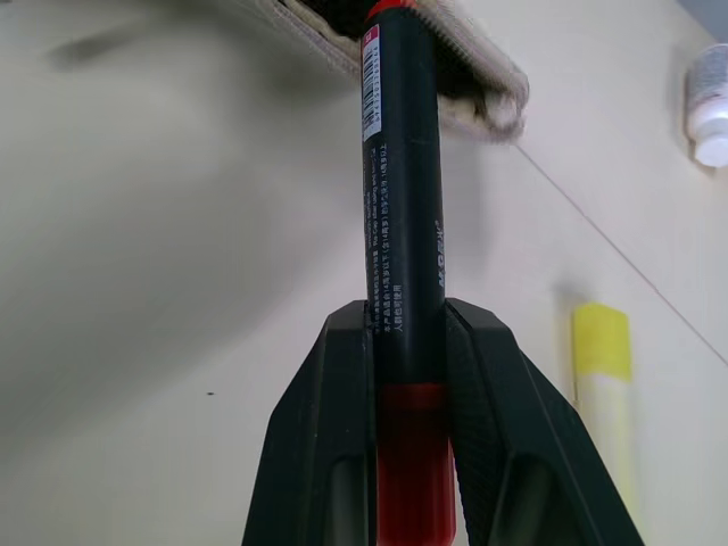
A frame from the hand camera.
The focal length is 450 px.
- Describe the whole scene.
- A black gripper holds a black pen or marker with red ends above a pale surface. A white item with a yellow end lies to the right, and a small white bottle is near the top right corner. At the top, part of a light fabric item with a dark inside is visible behind the pen.
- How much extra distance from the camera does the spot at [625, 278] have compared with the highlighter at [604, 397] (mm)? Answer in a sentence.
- It's 54 millimeters deeper.
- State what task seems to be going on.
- The gripper is picking up or moving a pen, possibly to put it in the fabric item.
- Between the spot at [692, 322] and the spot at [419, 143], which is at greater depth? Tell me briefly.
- the spot at [692, 322]
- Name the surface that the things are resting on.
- A plain whitish tabletop or similar flat surface
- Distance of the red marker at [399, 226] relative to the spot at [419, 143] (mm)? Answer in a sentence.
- It's about 19 millimeters.
